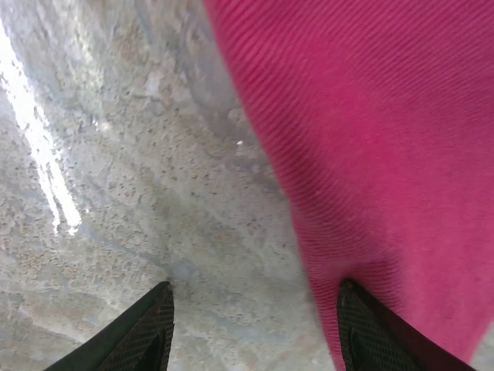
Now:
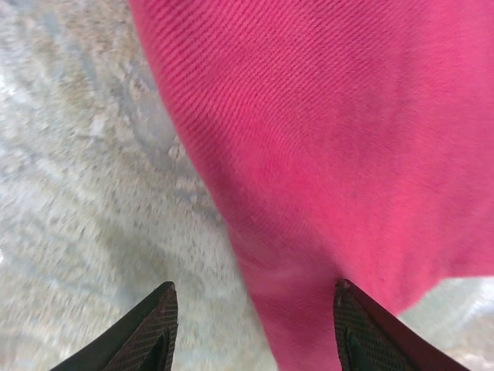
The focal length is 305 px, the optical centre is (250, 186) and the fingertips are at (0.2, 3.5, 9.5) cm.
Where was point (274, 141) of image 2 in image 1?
[352, 99]
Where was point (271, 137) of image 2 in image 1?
[349, 93]
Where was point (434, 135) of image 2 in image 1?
out of view
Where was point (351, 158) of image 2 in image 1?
[452, 125]
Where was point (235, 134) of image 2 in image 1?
[304, 88]
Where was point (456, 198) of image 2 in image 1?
out of view
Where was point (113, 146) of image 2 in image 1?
[169, 107]
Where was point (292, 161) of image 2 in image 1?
[372, 127]
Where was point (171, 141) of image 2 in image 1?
[232, 103]
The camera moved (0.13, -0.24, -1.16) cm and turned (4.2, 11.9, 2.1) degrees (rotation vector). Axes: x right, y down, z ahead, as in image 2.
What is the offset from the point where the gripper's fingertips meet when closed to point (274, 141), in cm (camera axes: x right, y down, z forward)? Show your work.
Same point in image 1: (352, 99)
Lens distortion: small
Without the rotation = (352, 99) rotated by (-4.2, -11.9, -2.1) degrees = (281, 124)
Parallax in y = 124 - 141 = -17 px
Pixels from centre = 124 - 186 = -62 px
Depth = (focal length × move down - pixels from centre × move ahead) / parallax = (305 × (-0.24) - (-62) × (-1.16)) / (-17) = (-73.2 - 71.92) / (-17) = -145.12 / (-17) = 8.5 cm
Right of the camera = (x - centre x) × depth / focal length = (274 - 250) × 8.5 / 305 = 0.7 cm
Down from the camera = (y - centre y) × depth / focal length = (141 - 186) × 8.5 / 305 = -1.3 cm
From the fingertips = (right, down, depth) - fingertips = (0.7, -1.3, 8.5) - (0.2, 3.5, 9.5) = (0.5, -4.8, -1.0) cm
Between the fingers? no
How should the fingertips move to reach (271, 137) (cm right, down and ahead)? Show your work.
Same point in image 1: (349, 93)
Lens distortion: small
Without the rotation = (349, 93) rotated by (-4.2, -11.9, -2.1) degrees = (278, 118)
Parallax in y = 118 - 137 = -19 px
Pixels from centre = 118 - 186 = -68 px
Depth = (focal length × move down - pixels from centre × move ahead) / parallax = (305 × (-0.24) - (-68) × (-1.16)) / (-19) = (-73.2 - 78.88) / (-19) = -152.08 / (-19) = 8.0 cm
Right of the camera = (x - centre x) × depth / focal length = (271 - 250) × 8.0 / 305 = 0.6 cm
Down from the camera = (y - centre y) × depth / focal length = (137 - 186) × 8.0 / 305 = -1.3 cm
From the fingertips = (right, down, depth) - fingertips = (0.6, -1.3, 8.0) - (0.2, 3.5, 9.5) = (0.4, -4.8, -1.5) cm
Between the fingers? no
